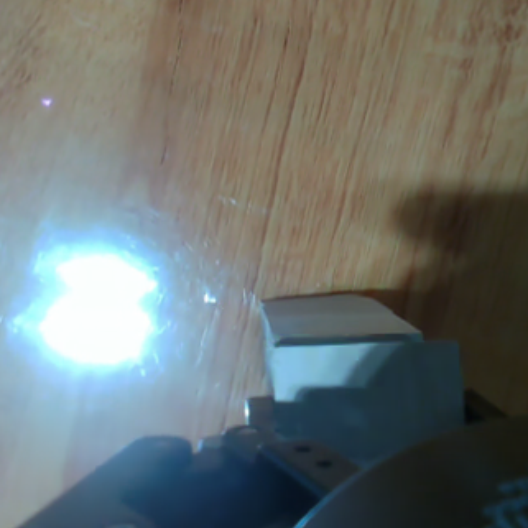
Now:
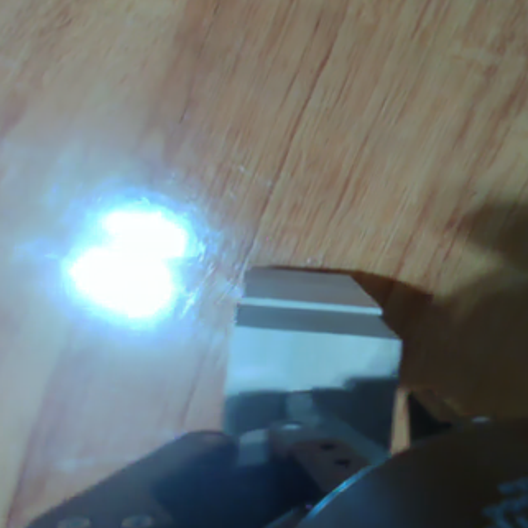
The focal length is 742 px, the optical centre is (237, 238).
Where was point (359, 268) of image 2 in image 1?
[370, 285]
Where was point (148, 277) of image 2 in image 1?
[154, 329]
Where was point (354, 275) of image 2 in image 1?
[366, 291]
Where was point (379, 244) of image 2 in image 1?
[386, 255]
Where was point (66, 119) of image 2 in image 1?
[41, 179]
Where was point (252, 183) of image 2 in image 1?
[246, 214]
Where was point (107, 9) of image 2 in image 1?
[66, 58]
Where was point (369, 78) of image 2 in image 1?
[346, 88]
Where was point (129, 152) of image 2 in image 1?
[113, 202]
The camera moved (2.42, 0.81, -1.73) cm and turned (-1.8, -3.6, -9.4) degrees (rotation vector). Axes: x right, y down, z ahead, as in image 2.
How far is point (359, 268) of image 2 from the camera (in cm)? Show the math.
In image 1: (370, 285)
Lens distortion: small
Corrected for the turn = (370, 285) rotated by (1.8, 3.6, 9.4) degrees = (411, 287)
Parallax in x = 411 - 359 = 52 px
Pixels from centre = 411 - 237 = 174 px
Depth = (focal length * move right - pixels from centre * move ahead) / parallax = (742 * 2.42 - 174 * (-1.73)) / 52 = (1795.64 - (-301.02)) / 52 = 2096.66 / 52 = 40.3 cm
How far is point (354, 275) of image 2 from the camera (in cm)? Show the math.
In image 1: (366, 291)
Lens distortion: small
Corrected for the turn = (366, 291) rotated by (1.8, 3.6, 9.4) degrees = (405, 293)
Parallax in x = 405 - 354 = 51 px
Pixels from centre = 405 - 237 = 168 px
Depth = (focal length * move right - pixels from centre * move ahead) / parallax = (742 * 2.42 - 168 * (-1.73)) / 51 = (1795.64 - (-290.64)) / 51 = 2086.28 / 51 = 40.9 cm
